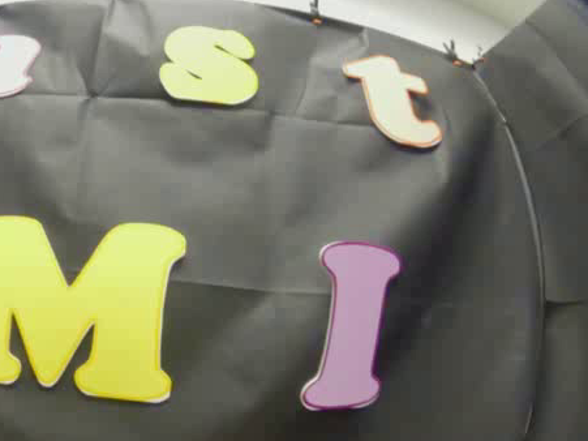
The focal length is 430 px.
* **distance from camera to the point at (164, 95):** 82 centimetres
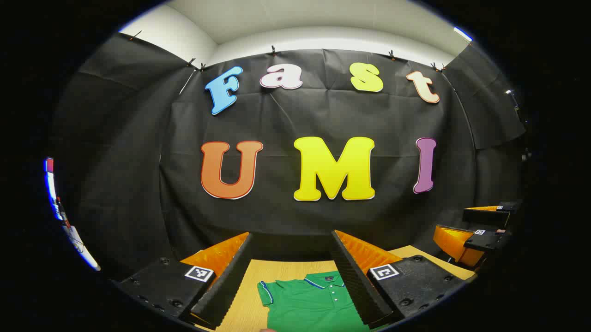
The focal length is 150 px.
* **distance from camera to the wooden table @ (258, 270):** 40 centimetres
